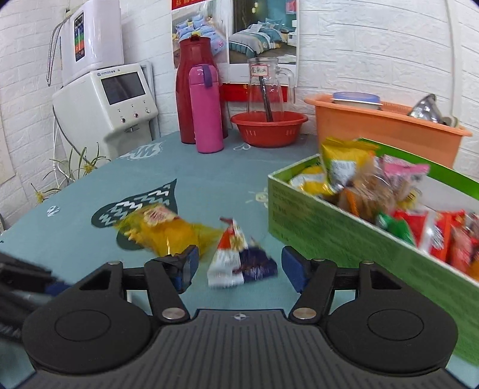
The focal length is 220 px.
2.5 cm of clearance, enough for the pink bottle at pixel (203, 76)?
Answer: No.
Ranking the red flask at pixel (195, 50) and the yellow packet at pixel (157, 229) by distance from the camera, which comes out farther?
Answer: The red flask, I'd say.
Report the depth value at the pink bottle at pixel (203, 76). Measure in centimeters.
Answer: Roughly 40.0 cm.
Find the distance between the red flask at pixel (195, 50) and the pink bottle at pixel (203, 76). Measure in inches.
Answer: It comes to 5.0 in.
